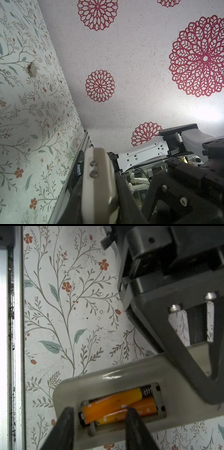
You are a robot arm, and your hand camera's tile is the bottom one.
The counter at (69, 306) sits 26.4 cm from the camera.
The camera sees the spot at pixel (70, 300) at a depth of 26.5 cm.
From the spot at pixel (70, 300) to the counter at (69, 306) it is 0.9 cm.
The picture puts the spot at pixel (16, 353) at a depth of 23.6 cm.
